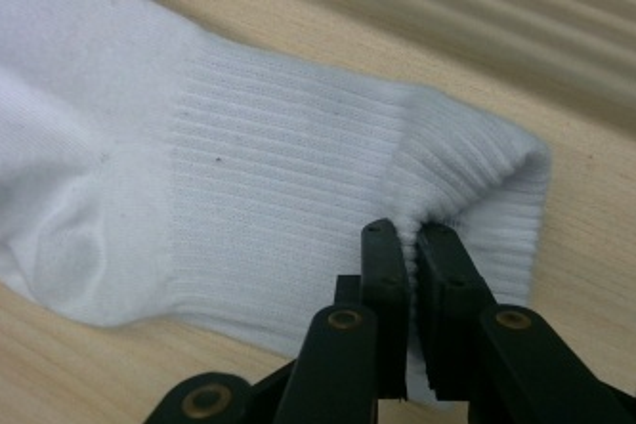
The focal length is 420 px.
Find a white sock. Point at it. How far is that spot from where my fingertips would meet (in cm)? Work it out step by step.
Where the fingertips would meet: pixel (402, 252), depth ≈ 11.2 cm
White sock: pixel (190, 159), depth ≈ 9.6 cm
Ahead = object depth - fingertip depth = 9.6 - 11.2 = -1.6 cm
Right of the fingertips ≈ -5.1 cm
Down from the fingertips ≈ -2.3 cm
Straight-line distance = √(ahead² + right² + down²) = √((-1.6)² + (-5.1)² + (-2.3)²) = 5.8 cm
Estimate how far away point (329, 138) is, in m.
0.096
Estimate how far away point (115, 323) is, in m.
0.122
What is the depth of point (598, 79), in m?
0.114
